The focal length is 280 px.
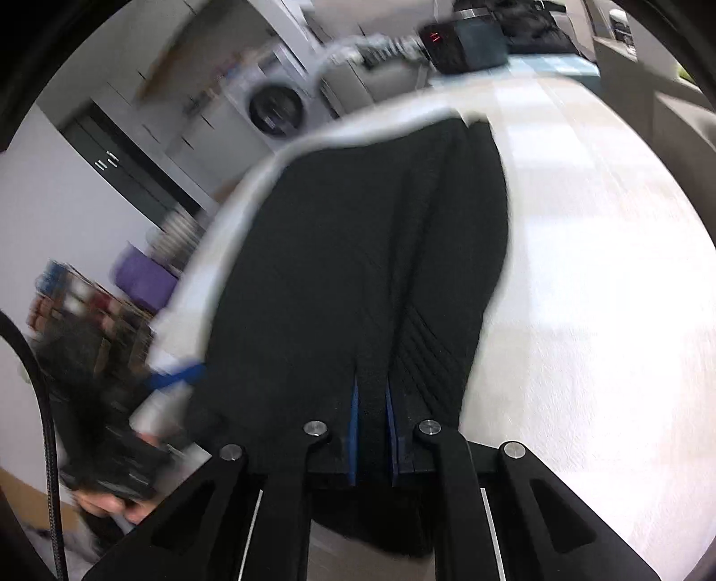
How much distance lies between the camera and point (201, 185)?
2.632 meters

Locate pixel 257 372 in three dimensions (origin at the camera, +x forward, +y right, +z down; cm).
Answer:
(16.7, -7.3, 4.1)

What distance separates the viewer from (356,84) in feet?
4.064

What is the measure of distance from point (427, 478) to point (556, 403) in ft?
0.232

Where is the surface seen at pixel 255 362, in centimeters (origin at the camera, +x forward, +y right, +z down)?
(17.1, -7.5, 3.6)

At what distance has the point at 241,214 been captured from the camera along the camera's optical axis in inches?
15.79

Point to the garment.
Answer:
[358, 268]

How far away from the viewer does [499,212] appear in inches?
5.88

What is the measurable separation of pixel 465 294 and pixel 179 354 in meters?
0.328

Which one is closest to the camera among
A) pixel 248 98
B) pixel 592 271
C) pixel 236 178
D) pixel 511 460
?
pixel 511 460

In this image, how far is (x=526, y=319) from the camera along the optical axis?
0.118 metres

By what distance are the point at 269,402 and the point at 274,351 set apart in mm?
33

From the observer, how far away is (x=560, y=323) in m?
0.108

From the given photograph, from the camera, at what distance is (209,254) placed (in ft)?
1.278

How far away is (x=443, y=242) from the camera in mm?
151

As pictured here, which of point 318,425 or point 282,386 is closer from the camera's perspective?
point 318,425

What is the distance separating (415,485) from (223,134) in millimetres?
2980

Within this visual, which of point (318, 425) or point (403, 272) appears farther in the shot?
point (403, 272)
